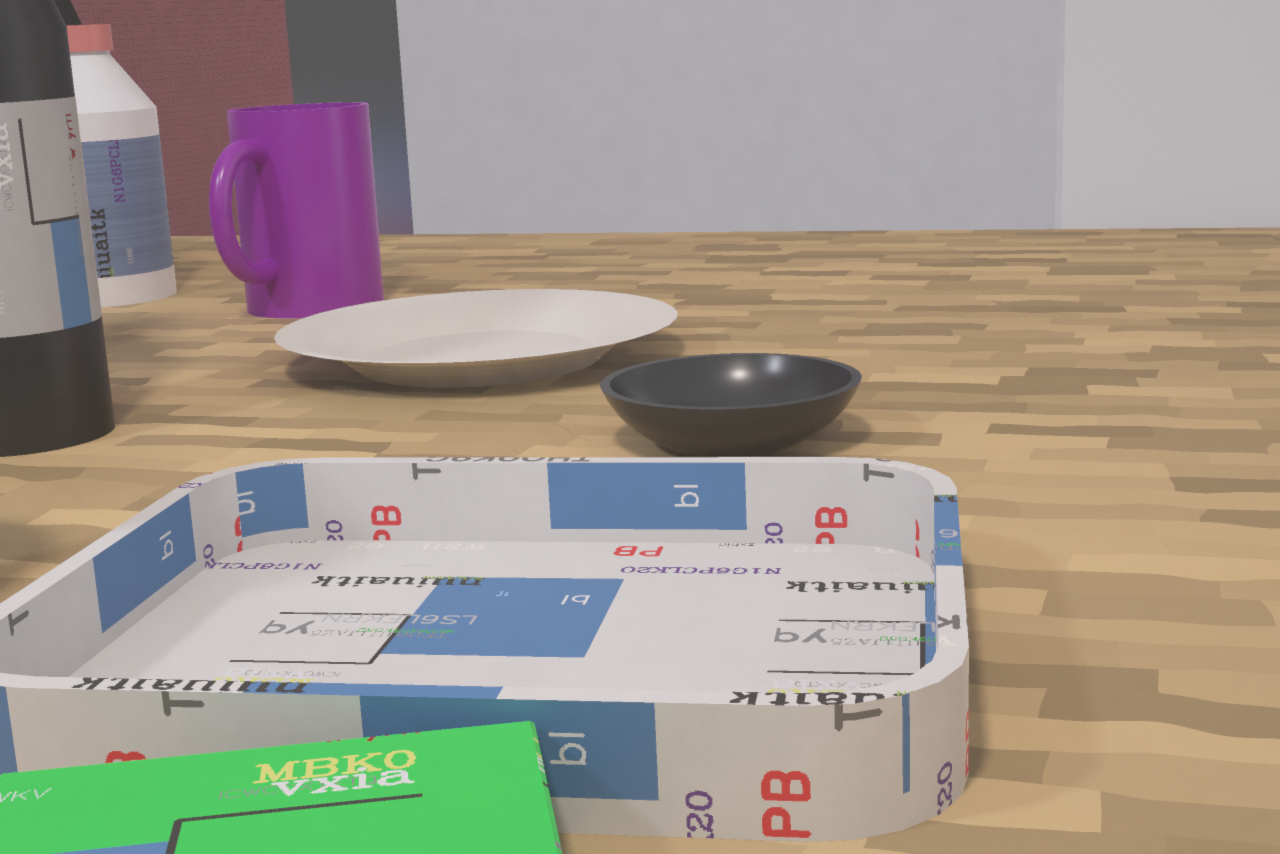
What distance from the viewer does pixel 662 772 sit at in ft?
0.916

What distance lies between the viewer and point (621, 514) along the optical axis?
42.8cm

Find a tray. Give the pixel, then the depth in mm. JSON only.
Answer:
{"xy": [532, 615], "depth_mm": 380}

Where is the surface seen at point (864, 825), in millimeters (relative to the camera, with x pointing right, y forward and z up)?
(37, 278, -66)

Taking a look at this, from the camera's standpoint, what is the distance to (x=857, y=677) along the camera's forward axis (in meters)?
0.337

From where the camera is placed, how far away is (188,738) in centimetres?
29.2

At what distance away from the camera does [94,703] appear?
11.54 inches

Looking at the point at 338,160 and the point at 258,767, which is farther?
the point at 338,160

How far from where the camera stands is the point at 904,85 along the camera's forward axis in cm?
171.3

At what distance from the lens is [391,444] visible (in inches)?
21.79

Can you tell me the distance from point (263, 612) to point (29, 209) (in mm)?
224

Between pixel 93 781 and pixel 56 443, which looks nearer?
pixel 93 781

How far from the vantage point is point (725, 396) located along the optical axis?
56.2 cm

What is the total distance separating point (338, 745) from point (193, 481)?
0.170m

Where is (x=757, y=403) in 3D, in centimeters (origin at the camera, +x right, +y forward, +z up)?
(3.9, 55.8, 0.8)

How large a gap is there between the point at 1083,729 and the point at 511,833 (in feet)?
0.414

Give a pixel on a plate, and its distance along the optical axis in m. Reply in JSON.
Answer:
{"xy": [476, 335], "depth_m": 0.716}

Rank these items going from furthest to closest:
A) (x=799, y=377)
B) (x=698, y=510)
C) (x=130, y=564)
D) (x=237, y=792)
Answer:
1. (x=799, y=377)
2. (x=698, y=510)
3. (x=130, y=564)
4. (x=237, y=792)

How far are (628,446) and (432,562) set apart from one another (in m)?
0.129
